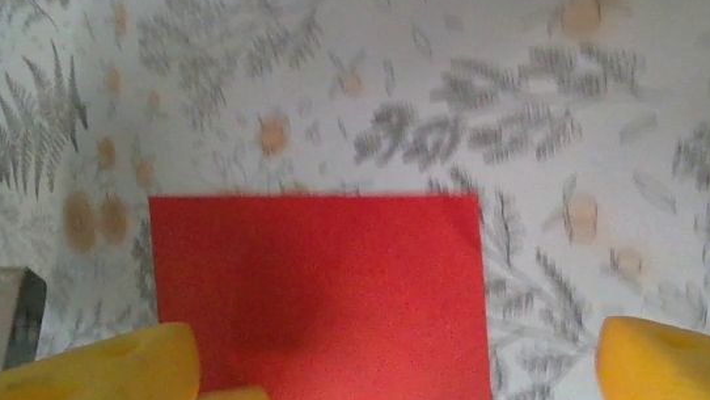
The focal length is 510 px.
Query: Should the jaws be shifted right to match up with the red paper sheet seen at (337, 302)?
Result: no
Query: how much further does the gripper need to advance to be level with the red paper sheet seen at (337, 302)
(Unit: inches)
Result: 3.8
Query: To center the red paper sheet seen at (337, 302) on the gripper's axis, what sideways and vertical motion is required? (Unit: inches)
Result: left 0.9 and down 3.0
